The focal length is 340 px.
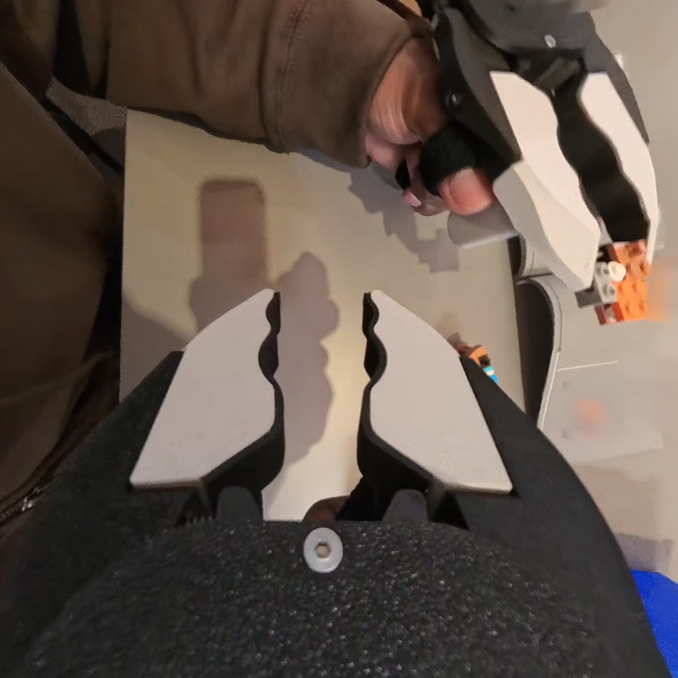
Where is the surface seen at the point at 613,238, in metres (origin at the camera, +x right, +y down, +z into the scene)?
(0.123, -0.046, 0.155)

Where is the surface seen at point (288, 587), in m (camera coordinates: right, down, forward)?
(-0.007, 0.034, 0.048)

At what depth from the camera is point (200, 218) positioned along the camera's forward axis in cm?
24.6

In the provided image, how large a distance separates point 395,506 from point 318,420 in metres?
0.22

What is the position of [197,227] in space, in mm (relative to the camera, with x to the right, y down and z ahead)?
(-110, -86, 246)

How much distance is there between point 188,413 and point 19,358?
0.575 feet

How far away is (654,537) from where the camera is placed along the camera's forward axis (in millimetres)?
334

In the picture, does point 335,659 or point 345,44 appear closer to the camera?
point 335,659

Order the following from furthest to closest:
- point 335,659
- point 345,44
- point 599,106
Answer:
point 345,44 > point 599,106 > point 335,659

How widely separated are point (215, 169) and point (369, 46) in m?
0.14

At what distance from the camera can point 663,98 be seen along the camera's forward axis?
0.30m

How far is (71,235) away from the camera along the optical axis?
208mm

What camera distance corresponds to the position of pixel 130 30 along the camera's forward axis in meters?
0.18

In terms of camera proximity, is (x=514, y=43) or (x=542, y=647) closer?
(x=542, y=647)

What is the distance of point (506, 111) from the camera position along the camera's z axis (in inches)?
5.01

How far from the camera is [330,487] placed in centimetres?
28.1

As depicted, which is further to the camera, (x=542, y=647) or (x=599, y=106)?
(x=599, y=106)

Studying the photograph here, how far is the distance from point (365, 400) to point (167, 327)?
218 mm

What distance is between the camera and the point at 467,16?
13.2 centimetres

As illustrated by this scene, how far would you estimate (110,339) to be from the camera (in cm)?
25.3

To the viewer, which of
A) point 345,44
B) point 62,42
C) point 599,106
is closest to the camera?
point 599,106

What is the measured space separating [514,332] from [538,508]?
262 mm

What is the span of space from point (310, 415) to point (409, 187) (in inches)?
7.28
